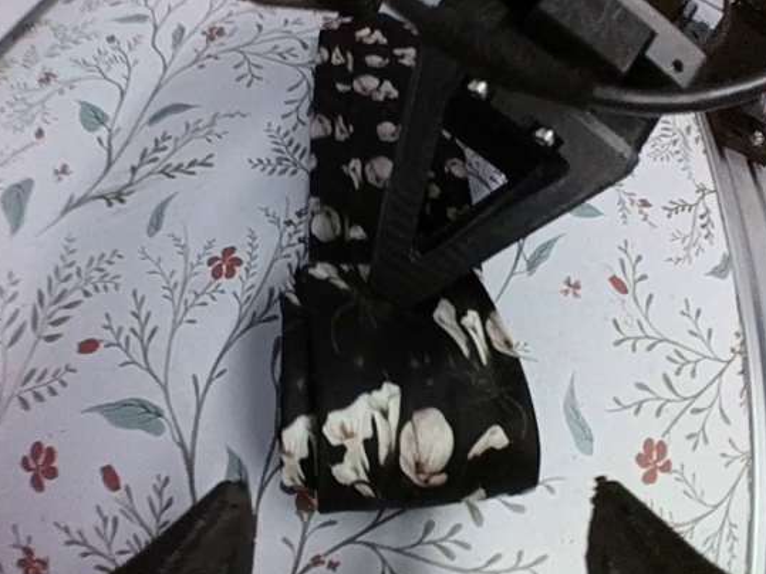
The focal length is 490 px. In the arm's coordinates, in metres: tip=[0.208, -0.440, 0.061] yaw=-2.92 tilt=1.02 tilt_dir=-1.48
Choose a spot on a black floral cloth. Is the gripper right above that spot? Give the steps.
Black floral cloth: at (408, 405)
Where the gripper would land: (394, 516)
Gap right in the picture ~ 0.001 m
Gap up in the picture ~ 0.027 m
Picture right, in the arm's axes = (cos(yaw), sin(yaw)) = (cos(-2.92), sin(-2.92)) = (-0.976, -0.220)
Picture up, in the arm's axes = (-sin(yaw), cos(yaw)) = (0.220, -0.976)
Move = gap right * picture right + gap up * picture up = 0.001 * (-0.976, -0.220) + 0.027 * (0.220, -0.976) = (0.005, -0.027) m
Target = tip + move = (0.208, -0.440) + (0.005, -0.027) = (0.213, -0.467) m
Distance to move = sqrt(0.005**2 + (-0.027)**2) = 0.027 m
Lined up (within 0.02 m)? 0.027 >= 0.02, so no
